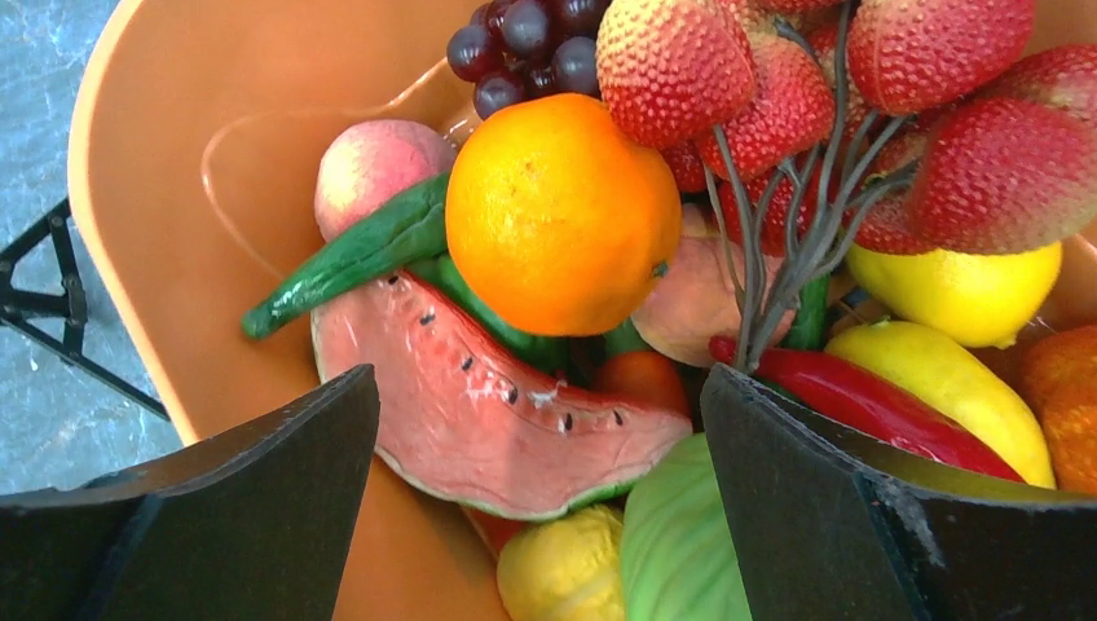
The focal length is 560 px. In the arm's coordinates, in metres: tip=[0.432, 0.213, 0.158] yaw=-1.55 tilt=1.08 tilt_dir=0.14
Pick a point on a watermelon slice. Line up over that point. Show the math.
Watermelon slice: pixel (512, 443)
Going straight down, the gripper lands at: (575, 385)
Error right in the picture: about -0.021 m
Error up in the picture: about -0.021 m
Picture right, in the arm's axes = (cos(yaw), sin(yaw)) = (cos(-1.55), sin(-1.55)) = (0.021, -1.000)
Picture up, in the arm's axes = (-sin(yaw), cos(yaw)) = (1.000, 0.021)
Move = error right * picture right + error up * picture up = -0.021 * (0.021, -1.000) + (-0.021) * (1.000, 0.021) = (-0.021, 0.021) m
Goal = tip + move = (0.432, 0.213) + (-0.021, 0.021) = (0.411, 0.234) m
Length of the move = sqrt((-0.021)^2 + 0.021^2) = 0.030 m
Already lined up (within 0.02 m)? 0.030 >= 0.02, so no
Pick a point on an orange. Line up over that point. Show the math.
Orange: pixel (562, 194)
Going straight down, the gripper lands at: (575, 385)
Error right in the picture: about 0.008 m (as if seen from straight overhead; perspective puts the point's pixel left of the landing spot)
Error up in the picture: about 0.047 m
Picture right, in the arm's axes = (cos(yaw), sin(yaw)) = (cos(-1.55), sin(-1.55)) = (0.021, -1.000)
Picture up, in the arm's axes = (-sin(yaw), cos(yaw)) = (1.000, 0.021)
Move = error right * picture right + error up * picture up = 0.008 * (0.021, -1.000) + 0.047 * (1.000, 0.021) = (0.047, -0.007) m
Goal = tip + move = (0.432, 0.213) + (0.047, -0.007) = (0.479, 0.206) m
Length of the move = sqrt(0.047^2 + (-0.007)^2) = 0.048 m
Already lined up (within 0.02 m)? 0.048 >= 0.02, so no
